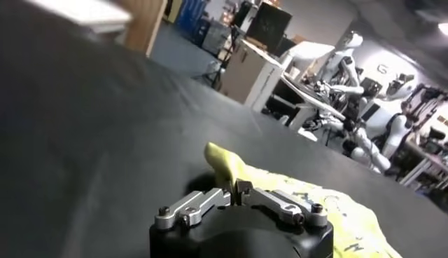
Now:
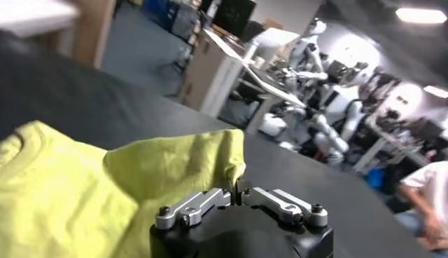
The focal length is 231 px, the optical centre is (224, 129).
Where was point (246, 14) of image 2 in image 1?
[281, 26]
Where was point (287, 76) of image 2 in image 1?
[320, 89]
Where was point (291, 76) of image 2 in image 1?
[324, 90]
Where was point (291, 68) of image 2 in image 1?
[325, 81]
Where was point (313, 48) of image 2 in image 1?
[349, 62]
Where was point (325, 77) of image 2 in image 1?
[362, 91]
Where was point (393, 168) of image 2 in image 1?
[437, 195]
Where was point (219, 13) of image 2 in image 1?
[254, 26]
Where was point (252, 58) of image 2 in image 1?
[286, 70]
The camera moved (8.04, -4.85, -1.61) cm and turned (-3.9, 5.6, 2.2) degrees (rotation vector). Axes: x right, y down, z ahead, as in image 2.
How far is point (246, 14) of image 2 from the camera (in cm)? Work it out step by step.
Match in image 1: (281, 26)
Lens distortion: small
Corrected for the turn = (281, 26) rotated by (3.9, -5.6, -2.2) degrees = (255, 7)
Disparity in x = 255 - 246 = 9 px, too small to triangulate
Depth by eye ≈ 204.5 cm
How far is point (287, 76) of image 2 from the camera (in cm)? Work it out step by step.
Match in image 1: (320, 89)
Lens distortion: small
Corrected for the turn = (320, 89) rotated by (3.9, -5.6, -2.2) degrees = (294, 71)
Disparity in x = 294 - 287 = 7 px, too small to triangulate
Depth by eye ≈ 277.1 cm
